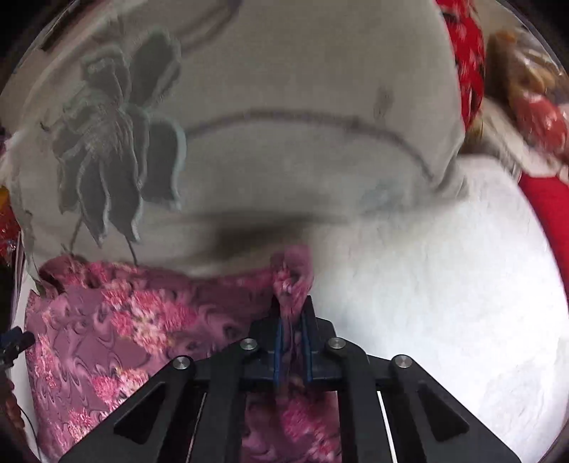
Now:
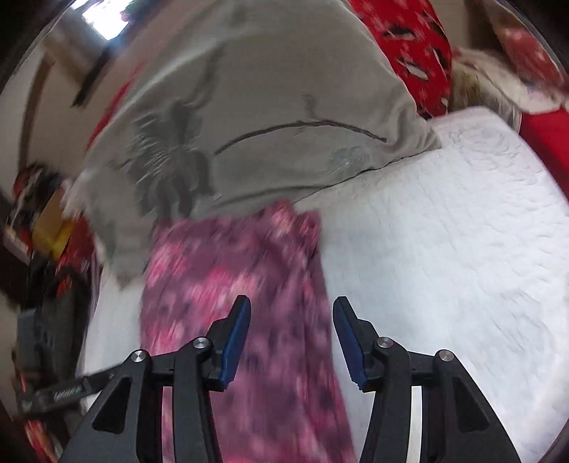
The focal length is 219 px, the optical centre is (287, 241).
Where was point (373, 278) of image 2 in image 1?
hidden
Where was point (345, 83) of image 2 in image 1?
[427, 94]
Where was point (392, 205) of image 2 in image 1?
[428, 265]
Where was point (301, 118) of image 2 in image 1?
[363, 114]
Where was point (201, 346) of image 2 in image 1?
on the gripper
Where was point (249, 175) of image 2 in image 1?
[241, 182]
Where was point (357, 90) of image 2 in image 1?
[435, 109]
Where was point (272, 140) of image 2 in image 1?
[301, 136]
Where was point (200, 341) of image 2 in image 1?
on the gripper
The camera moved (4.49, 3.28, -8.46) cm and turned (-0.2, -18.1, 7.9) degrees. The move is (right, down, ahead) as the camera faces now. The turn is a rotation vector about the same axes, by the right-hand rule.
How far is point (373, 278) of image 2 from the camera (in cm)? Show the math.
Same point in image 1: hidden, so can't triangulate
Estimated depth: about 15.8 cm
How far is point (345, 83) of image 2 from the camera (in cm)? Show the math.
Same point in image 1: (427, 94)
Lens distortion: too large to triangulate
Estimated depth: about 14.4 cm
